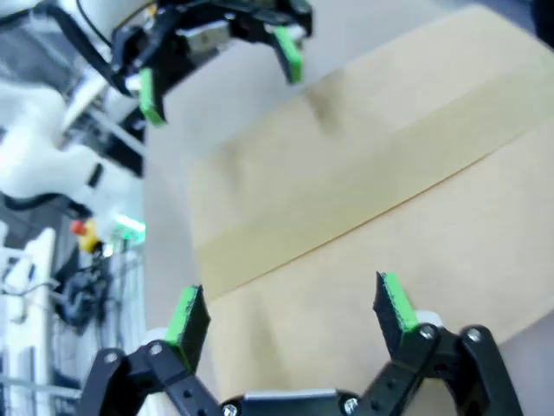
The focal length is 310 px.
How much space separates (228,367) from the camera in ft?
0.621

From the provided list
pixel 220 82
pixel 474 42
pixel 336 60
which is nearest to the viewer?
pixel 474 42

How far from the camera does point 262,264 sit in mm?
209

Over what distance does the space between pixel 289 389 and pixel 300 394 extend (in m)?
0.099

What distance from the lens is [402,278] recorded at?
16.1 centimetres

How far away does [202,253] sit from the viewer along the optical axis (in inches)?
9.59

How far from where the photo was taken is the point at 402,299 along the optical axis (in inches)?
4.43

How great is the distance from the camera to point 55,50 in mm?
3538

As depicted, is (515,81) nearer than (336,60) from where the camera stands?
Yes

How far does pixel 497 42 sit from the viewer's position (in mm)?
192

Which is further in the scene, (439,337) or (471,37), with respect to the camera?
(471,37)

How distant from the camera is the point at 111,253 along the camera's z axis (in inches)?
26.50

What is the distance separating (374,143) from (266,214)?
0.302 ft

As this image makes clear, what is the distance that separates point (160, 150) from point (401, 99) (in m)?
0.470

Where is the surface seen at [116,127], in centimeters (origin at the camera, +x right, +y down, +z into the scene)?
(-95.7, -50.9, 165.5)

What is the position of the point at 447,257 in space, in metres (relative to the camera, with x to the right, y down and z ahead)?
(0.093, 0.024, 0.154)

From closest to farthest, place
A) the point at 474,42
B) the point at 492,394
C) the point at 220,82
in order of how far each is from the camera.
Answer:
the point at 492,394 < the point at 474,42 < the point at 220,82

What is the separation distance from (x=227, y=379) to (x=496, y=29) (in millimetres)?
357

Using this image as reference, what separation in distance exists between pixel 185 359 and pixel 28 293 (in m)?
1.000

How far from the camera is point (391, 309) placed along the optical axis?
11.2 cm

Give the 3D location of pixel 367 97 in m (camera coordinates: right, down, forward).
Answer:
(0.071, -0.092, 0.231)

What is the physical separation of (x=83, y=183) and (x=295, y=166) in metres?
0.523
